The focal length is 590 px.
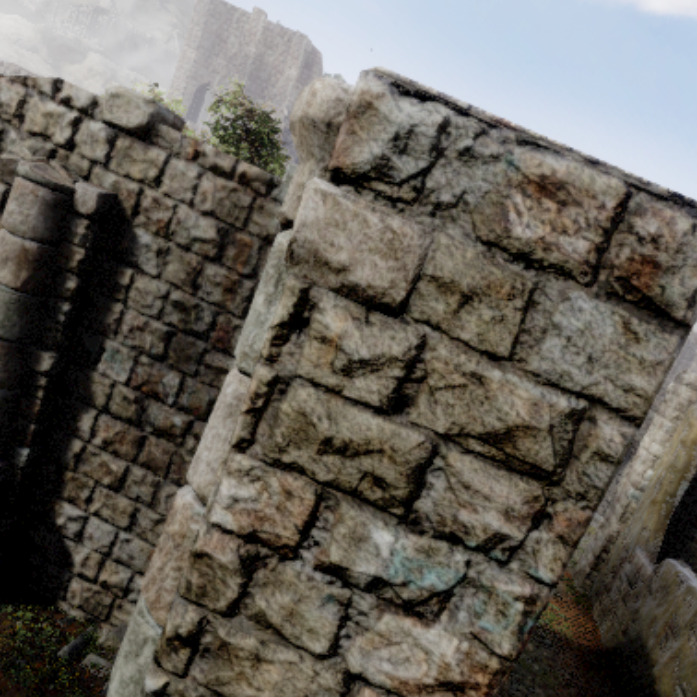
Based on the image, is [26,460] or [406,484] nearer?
[406,484]

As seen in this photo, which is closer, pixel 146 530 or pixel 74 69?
pixel 146 530

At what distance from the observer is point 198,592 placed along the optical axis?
2221mm

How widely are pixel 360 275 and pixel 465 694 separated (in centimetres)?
159

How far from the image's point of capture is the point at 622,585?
14.5m

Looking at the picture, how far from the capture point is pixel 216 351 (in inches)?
296

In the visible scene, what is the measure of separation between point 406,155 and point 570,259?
62cm

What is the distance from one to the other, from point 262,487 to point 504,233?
4.00 ft

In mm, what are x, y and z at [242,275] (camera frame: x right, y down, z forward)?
(-1246, -833, 7388)

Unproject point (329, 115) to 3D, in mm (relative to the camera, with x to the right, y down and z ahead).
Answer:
(-60, -836, 2304)

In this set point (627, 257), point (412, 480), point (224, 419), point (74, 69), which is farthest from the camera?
point (74, 69)

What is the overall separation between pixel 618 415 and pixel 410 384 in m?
0.71

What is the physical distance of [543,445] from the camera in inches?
76.8

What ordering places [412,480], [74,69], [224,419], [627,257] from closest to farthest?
[627,257] → [412,480] → [224,419] → [74,69]

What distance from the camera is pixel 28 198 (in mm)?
7186

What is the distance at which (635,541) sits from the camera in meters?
15.2

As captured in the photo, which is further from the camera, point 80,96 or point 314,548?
point 80,96

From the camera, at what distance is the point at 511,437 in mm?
1970

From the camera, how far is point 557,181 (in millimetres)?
1898

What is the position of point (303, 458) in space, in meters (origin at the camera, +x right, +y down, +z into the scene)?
(-0.16, 0.40, 2.11)

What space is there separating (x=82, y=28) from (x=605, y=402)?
95391 millimetres

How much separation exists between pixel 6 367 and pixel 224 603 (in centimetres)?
646

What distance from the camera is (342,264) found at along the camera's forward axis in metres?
2.01
